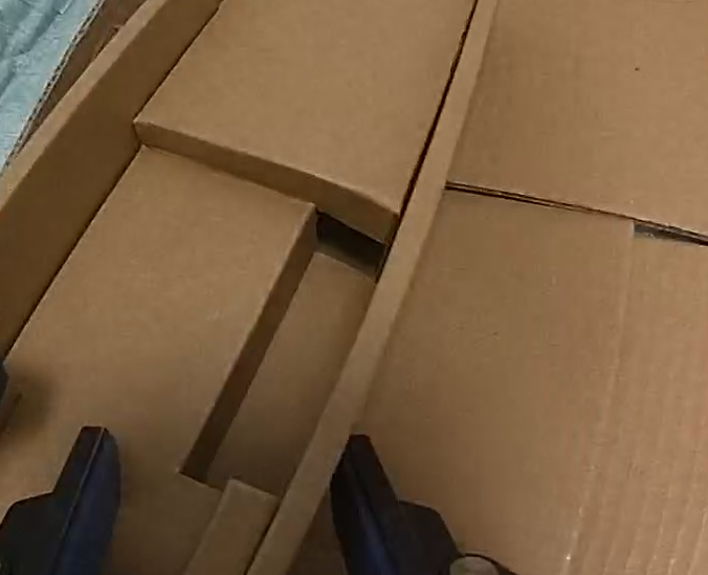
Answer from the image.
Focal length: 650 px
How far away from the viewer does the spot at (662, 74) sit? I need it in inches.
8.5 in.
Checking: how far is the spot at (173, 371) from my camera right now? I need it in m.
It's about 0.137 m away.
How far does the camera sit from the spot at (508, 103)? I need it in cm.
Somewhere near 22.4 cm.
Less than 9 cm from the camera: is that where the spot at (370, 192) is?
No.
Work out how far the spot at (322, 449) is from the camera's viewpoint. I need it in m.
About 0.100 m from the camera.
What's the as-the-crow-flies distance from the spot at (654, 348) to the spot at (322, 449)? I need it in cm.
Estimated: 12.3 cm.
